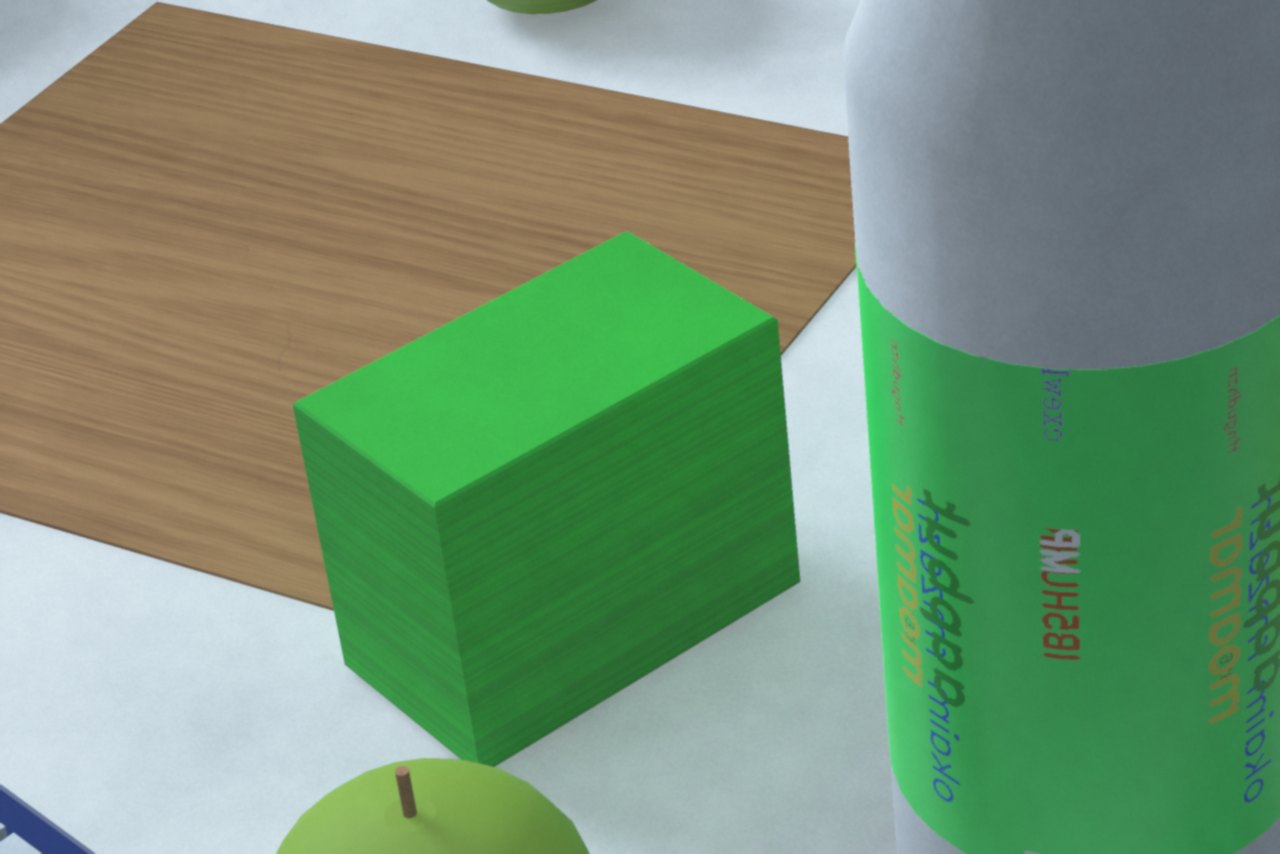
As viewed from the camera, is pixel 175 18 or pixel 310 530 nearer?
pixel 310 530

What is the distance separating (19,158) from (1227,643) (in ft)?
1.486

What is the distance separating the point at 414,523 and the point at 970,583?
137 millimetres

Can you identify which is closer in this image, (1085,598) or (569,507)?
(1085,598)

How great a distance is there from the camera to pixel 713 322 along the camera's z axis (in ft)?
2.092

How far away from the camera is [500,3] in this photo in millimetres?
887

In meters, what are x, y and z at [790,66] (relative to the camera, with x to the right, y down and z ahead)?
(0.042, -0.100, 0.864)

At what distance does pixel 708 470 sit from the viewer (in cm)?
64.3

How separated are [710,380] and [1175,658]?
5.84 inches

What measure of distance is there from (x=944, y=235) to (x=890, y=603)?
3.47 inches

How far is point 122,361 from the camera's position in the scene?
77.6 centimetres

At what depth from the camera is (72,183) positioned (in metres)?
0.849

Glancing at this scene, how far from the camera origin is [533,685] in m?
0.636

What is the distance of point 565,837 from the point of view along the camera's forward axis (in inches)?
21.82

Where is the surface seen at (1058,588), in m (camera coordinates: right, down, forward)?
(0.068, 0.026, 0.504)

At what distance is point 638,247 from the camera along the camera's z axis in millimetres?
664

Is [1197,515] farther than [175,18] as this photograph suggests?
No
